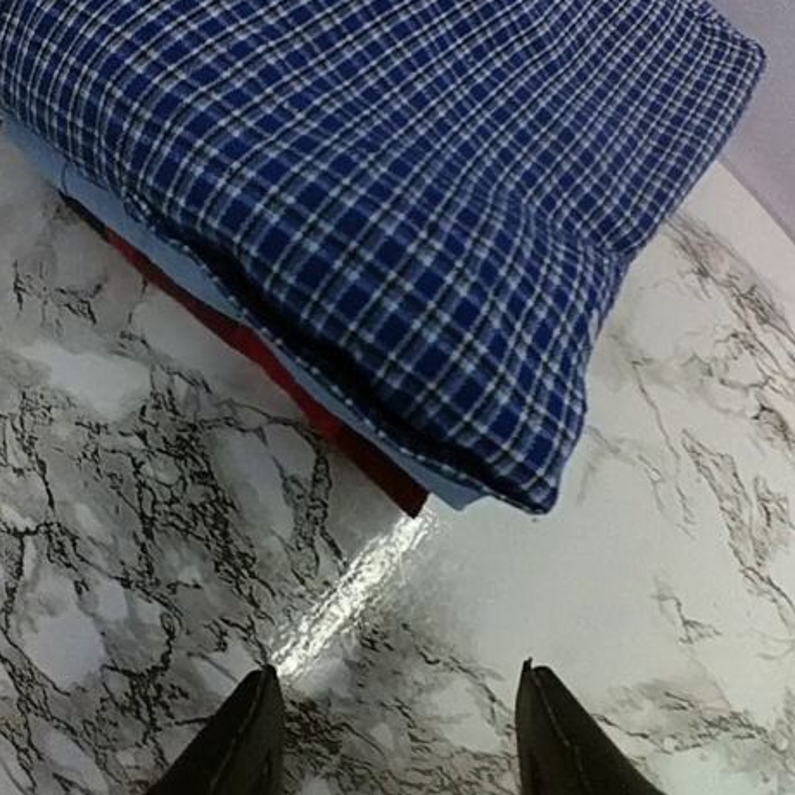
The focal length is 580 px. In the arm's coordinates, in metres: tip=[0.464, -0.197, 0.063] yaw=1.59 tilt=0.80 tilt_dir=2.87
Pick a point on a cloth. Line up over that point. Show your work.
Cloth: pixel (420, 168)
Going straight down, the gripper lands at: (344, 662)
Gap right in the picture: about -0.002 m
Gap up in the picture: about 0.089 m
Picture right, in the arm's axes = (cos(yaw), sin(yaw)) = (cos(1.59), sin(1.59)) = (-0.019, 1.000)
Picture up, in the arm's axes = (-sin(yaw), cos(yaw)) = (-1.000, -0.019)
Move = gap right * picture right + gap up * picture up = -0.002 * (-0.019, 1.000) + 0.089 * (-1.000, -0.019) = (-0.089, -0.004) m
New position = tip + move = (0.464, -0.197) + (-0.089, -0.004) = (0.375, -0.201) m
Length of the move = sqrt((-0.089)^2 + (-0.004)^2) = 0.089 m
Lined up to begin with (within 0.02 m)? 0.089 >= 0.02, so no
